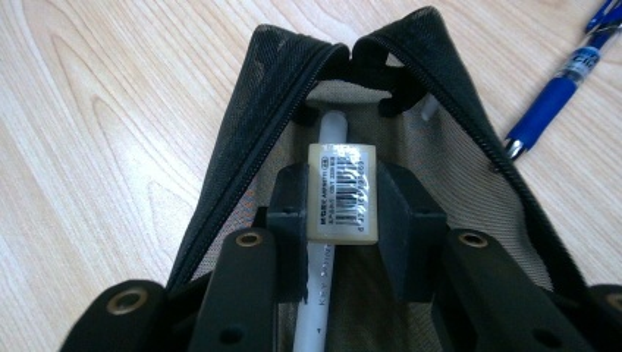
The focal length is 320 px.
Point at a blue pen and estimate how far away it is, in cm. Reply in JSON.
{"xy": [605, 22], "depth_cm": 15.2}
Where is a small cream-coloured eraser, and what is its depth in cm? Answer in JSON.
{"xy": [342, 209], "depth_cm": 10.2}
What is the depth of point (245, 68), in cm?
10.3
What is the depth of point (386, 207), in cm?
9.1
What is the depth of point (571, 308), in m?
0.061
